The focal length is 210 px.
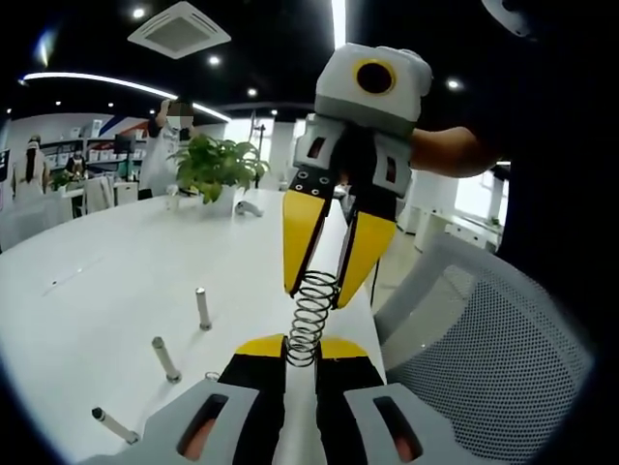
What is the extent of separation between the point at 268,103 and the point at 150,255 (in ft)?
15.957

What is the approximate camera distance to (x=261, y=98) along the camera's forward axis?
378.0 centimetres

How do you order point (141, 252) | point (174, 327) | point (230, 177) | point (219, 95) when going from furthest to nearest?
1. point (219, 95)
2. point (230, 177)
3. point (141, 252)
4. point (174, 327)

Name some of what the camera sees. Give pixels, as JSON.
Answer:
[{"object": "spring", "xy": [311, 316]}, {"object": "mesh chair", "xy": [485, 369]}]

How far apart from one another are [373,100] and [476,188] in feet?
15.371

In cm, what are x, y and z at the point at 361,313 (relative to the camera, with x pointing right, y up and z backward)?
(8.7, -11.4, -30.0)

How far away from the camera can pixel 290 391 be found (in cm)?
15.9

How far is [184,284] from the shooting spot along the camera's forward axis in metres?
0.298

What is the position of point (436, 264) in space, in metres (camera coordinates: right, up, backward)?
(0.181, -0.033, -0.241)

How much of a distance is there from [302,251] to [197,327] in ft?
0.707

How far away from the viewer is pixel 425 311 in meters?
0.238

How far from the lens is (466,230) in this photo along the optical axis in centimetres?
216.8

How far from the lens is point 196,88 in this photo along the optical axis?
10.234 ft

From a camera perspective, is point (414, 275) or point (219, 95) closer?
point (414, 275)

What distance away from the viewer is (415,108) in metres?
0.106

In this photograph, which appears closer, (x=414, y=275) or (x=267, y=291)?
(x=414, y=275)

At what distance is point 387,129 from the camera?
12.9 centimetres
